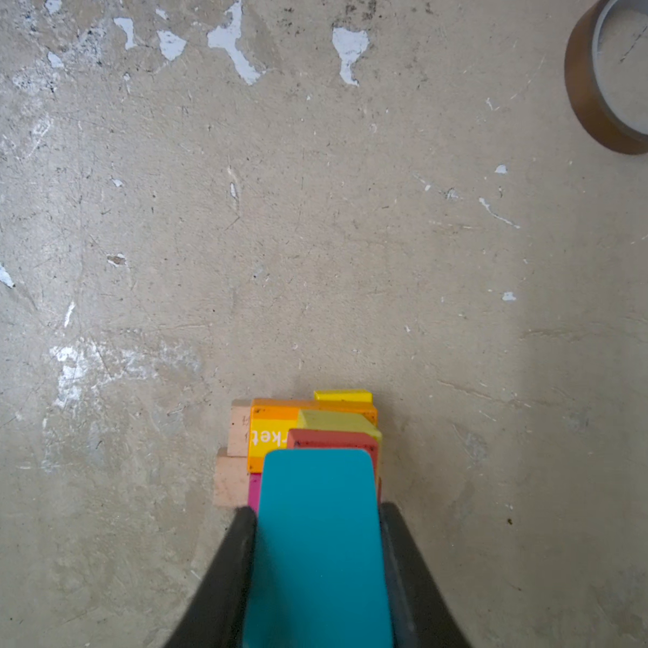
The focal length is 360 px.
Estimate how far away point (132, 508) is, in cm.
19.5
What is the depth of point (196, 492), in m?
0.199
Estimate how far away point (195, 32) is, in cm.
19.6
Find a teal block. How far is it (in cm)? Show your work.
Pixel: (319, 601)
Opposite edges: (254, 548), (381, 548)
Size in the image = 381 − 254 = 127 px
Real size ≈ 2.8 cm
Depth = focal length × real size ÷ size in the image = 360 × 2.8 ÷ 127 = 7.9 cm
